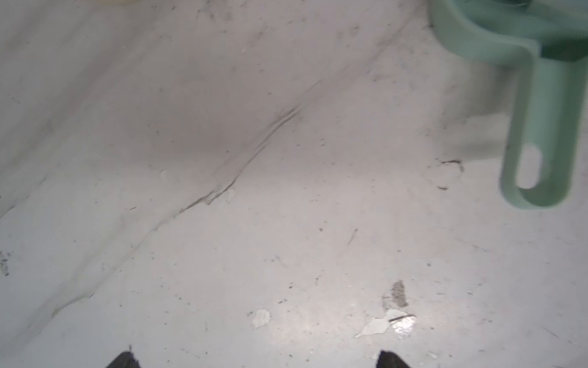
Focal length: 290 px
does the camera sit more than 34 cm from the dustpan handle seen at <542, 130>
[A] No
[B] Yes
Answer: [A] No
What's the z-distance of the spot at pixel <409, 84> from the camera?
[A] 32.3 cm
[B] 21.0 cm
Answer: [B] 21.0 cm
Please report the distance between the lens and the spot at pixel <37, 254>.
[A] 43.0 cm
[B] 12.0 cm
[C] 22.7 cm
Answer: [C] 22.7 cm
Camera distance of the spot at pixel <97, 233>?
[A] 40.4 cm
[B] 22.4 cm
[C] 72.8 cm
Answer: [B] 22.4 cm
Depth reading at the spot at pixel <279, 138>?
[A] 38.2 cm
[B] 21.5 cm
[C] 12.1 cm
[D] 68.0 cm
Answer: [B] 21.5 cm
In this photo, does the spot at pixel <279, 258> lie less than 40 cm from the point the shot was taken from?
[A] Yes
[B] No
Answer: [A] Yes
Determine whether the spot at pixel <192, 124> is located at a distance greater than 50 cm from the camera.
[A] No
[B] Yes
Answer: [A] No
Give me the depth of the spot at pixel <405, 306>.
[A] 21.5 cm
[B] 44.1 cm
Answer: [A] 21.5 cm
